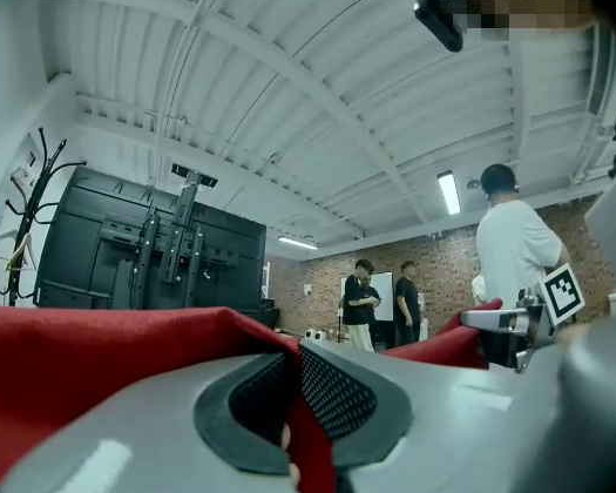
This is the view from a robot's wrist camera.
### Is the surface at column 160, row 137 in front of the surface at column 242, row 289, as seen from the camera? Yes or no?
no

### What's the camera's distance to the surface at column 410, row 340? Report lengths in cm. No need to be exact. Say it as you would aloud.
two hundred twenty-three centimetres

### Which of these is closer to the viewer: the surface at column 243, row 162 or the surface at column 358, row 258?
the surface at column 243, row 162

### How far apart are the surface at column 160, row 137 and the surface at column 242, row 289 in real space, point to point? Report lengths in cm. No need to be exact. Say it as you would aloud.
two hundred seven centimetres

### Which one is closer up, the surface at column 141, row 261 or the surface at column 399, row 109?
the surface at column 141, row 261

### Straight-line distance, the surface at column 358, row 258 to the surface at column 141, row 261? Report lengths in cm. No need to be exact. Say it as you would aloud.
four hundred two centimetres

